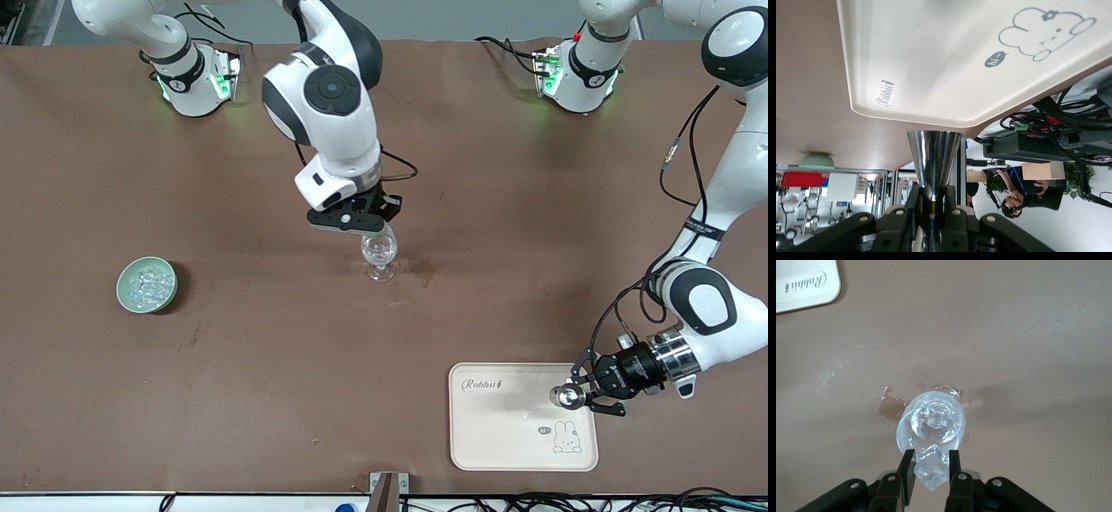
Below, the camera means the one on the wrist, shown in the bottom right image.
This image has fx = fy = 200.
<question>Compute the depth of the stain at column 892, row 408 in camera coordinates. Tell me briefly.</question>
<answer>Its depth is about 40.8 cm.</answer>
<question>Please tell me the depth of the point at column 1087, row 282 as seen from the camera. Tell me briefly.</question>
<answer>Around 35.6 cm.</answer>
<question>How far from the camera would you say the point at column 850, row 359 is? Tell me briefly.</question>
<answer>Roughly 40.5 cm from the viewpoint.</answer>
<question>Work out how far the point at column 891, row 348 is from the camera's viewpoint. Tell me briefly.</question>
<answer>Its depth is about 39.6 cm.</answer>
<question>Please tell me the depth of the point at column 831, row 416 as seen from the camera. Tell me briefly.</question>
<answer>I'd estimate 42.0 cm.</answer>
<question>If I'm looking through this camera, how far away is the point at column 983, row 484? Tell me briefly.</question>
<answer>11.7 cm or so.</answer>
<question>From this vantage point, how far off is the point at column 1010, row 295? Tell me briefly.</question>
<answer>Depth: 36.9 cm.</answer>
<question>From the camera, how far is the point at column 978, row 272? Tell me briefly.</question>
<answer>I'd estimate 36.9 cm.</answer>
